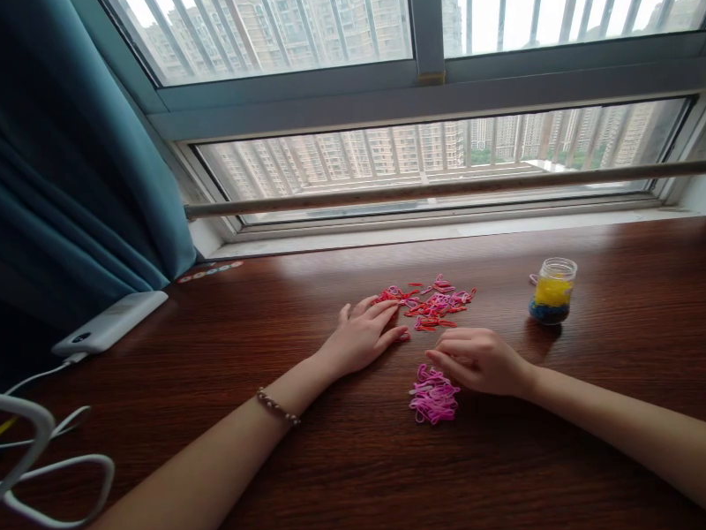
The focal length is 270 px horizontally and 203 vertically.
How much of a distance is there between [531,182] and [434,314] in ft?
1.342

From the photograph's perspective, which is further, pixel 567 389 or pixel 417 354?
pixel 417 354

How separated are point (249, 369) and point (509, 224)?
2.127 ft

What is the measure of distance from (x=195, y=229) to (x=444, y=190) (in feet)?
1.945

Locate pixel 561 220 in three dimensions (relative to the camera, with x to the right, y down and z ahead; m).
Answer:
(0.515, -0.143, 0.591)

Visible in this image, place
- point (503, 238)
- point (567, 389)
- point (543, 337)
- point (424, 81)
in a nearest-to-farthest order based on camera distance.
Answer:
point (567, 389) → point (543, 337) → point (424, 81) → point (503, 238)

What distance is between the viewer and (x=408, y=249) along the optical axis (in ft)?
2.081

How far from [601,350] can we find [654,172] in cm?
50.6

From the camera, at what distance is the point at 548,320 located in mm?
318

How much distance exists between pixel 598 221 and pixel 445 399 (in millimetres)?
654

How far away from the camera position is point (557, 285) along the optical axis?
282 millimetres

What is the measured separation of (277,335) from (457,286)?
296mm

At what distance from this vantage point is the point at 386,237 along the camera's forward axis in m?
0.682

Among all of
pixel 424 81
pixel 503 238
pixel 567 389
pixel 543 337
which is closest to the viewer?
pixel 567 389

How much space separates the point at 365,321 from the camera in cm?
37.1

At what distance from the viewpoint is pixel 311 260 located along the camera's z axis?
0.658 metres

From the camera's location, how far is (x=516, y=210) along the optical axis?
0.659 metres

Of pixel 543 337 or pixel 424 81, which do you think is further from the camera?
pixel 424 81

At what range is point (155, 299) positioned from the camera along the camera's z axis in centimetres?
60.7

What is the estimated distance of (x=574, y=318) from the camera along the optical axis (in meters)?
0.335

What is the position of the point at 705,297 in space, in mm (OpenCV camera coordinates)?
(487, 63, 301)

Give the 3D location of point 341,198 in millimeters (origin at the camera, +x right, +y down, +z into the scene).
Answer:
(-22, -186, 583)
